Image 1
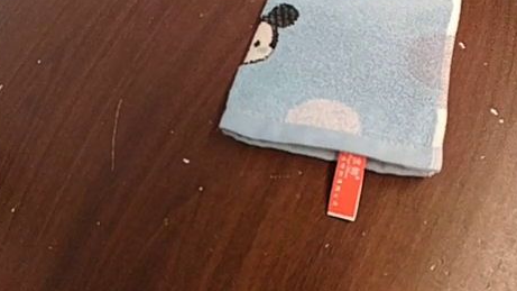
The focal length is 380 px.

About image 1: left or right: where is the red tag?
Right.

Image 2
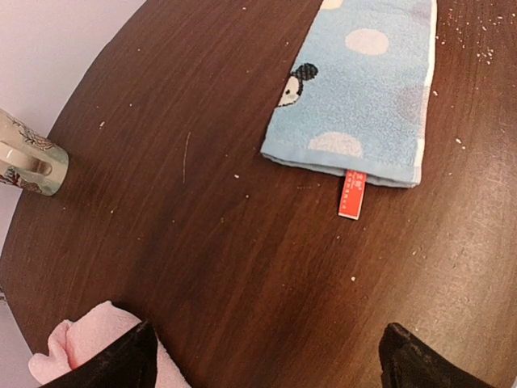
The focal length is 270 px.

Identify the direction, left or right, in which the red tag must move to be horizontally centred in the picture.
Left.

